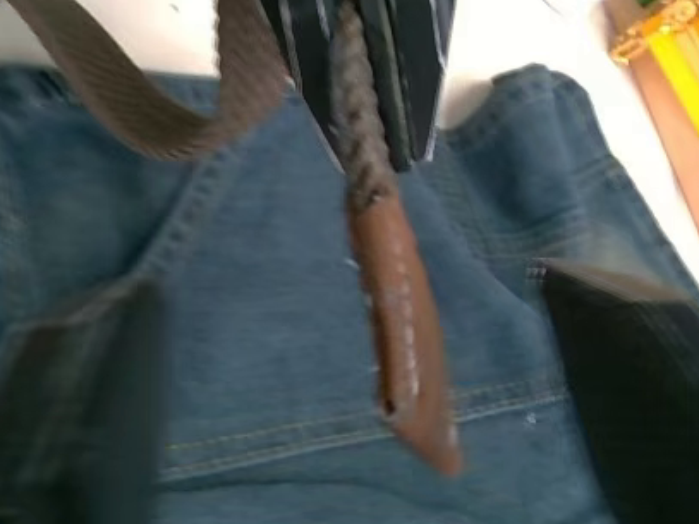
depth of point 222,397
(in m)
Approximately 0.216 m.
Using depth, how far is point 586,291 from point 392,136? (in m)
I'd say 0.036 m.
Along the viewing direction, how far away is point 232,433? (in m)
Roughly 0.212 m from the viewpoint.
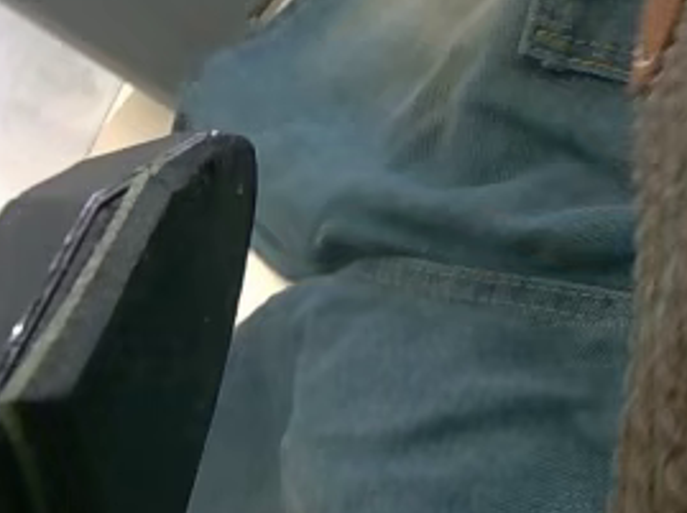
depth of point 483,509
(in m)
Approximately 0.276 m.
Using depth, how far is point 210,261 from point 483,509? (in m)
I'd say 0.204 m.
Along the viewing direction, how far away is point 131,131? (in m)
Roughly 0.621 m from the viewpoint.
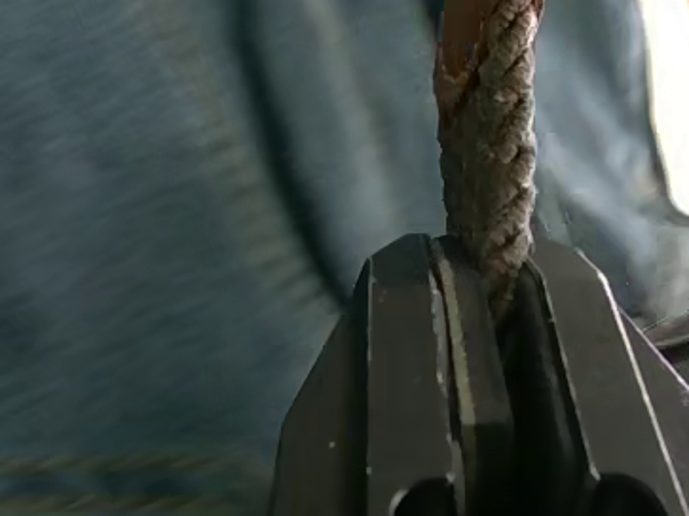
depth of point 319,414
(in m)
Approximately 0.064 m.
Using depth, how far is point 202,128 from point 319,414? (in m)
I'd say 0.099 m.
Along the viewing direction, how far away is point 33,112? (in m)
Roughly 0.127 m from the viewpoint.
